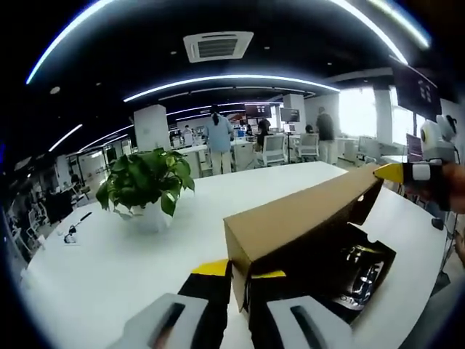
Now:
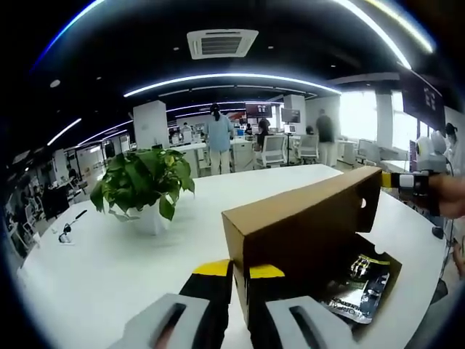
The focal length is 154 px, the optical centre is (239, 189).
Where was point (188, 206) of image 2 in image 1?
[189, 203]
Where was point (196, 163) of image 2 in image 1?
[198, 165]
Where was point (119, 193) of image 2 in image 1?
[123, 191]
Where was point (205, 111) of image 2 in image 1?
[205, 113]
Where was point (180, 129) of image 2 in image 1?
[181, 132]
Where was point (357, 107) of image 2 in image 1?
[355, 104]
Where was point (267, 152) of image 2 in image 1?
[268, 152]
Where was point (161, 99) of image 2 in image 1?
[161, 103]
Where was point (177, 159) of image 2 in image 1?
[178, 160]
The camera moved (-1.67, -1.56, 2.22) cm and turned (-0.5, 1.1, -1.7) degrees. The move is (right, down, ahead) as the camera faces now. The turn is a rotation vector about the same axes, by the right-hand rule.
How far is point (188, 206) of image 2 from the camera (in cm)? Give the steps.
In image 1: (189, 203)
Lens distortion: small
With the camera's turn undone = (189, 203) rotated by (0.5, -1.1, 1.7) degrees = (185, 200)
Disparity in y = 200 − 206 = -6 px, too small to triangulate
Depth by eye ≈ 64.2 cm
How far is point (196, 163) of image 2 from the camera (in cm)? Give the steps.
In image 1: (198, 165)
Lens distortion: small
With the camera's turn undone = (198, 165) rotated by (0.5, -1.1, 1.7) degrees = (196, 162)
Disparity in y = 162 − 163 = -1 px, too small to triangulate
Depth by eye ≈ 299.6 cm
